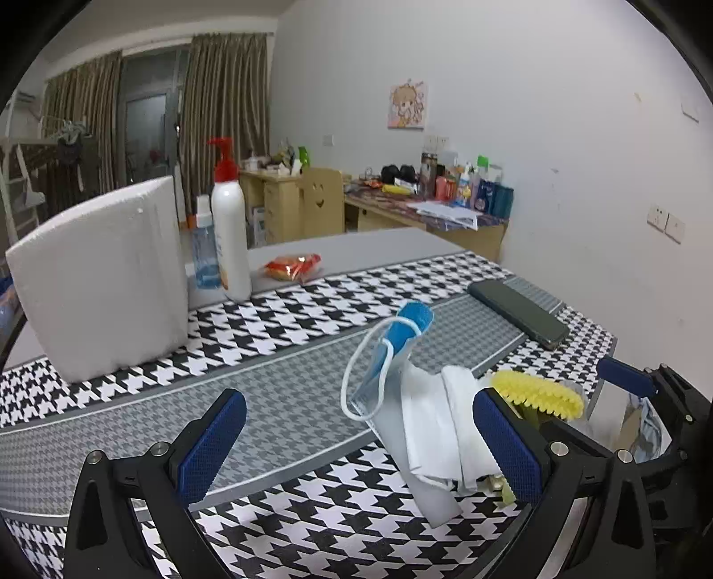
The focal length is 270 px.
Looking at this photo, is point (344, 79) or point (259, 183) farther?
point (259, 183)

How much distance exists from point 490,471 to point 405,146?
1632mm

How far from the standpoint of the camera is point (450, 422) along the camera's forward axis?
0.597ft

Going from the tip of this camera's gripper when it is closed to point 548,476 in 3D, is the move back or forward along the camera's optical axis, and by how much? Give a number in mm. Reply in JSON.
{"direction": "back", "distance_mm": 77}

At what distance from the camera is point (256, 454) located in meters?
0.163

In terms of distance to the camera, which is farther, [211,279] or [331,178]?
[331,178]

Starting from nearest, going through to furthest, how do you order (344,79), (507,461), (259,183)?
(507,461) → (344,79) → (259,183)

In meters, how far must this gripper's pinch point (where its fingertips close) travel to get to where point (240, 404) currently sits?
0.057

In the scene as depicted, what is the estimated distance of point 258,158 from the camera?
2.505 metres

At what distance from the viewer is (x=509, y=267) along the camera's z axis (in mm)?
1102

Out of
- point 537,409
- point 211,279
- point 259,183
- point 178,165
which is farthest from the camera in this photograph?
point 178,165

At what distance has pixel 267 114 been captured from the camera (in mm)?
2802

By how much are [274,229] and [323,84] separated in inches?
55.01

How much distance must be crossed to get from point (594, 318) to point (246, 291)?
1.194 meters

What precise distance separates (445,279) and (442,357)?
190mm

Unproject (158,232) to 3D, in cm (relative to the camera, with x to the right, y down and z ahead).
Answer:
(-16.5, -6.5, 17.7)

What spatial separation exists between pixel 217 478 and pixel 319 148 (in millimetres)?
2511

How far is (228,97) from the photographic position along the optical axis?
240.2cm

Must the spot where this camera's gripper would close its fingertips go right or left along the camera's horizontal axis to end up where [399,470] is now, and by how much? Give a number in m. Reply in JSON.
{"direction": "right", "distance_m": 0.029}

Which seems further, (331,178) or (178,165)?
(178,165)

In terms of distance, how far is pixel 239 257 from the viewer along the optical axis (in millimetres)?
295

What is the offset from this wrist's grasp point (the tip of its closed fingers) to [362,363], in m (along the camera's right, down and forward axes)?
(0.004, 0.014, 0.119)

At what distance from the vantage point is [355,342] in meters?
0.277

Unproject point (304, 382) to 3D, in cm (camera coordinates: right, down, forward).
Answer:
(-4.6, 6.2, 22.6)

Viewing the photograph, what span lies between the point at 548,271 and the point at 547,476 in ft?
3.868

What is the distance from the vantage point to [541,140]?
0.767m

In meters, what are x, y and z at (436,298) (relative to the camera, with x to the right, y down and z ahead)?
(0.107, -0.016, 0.367)
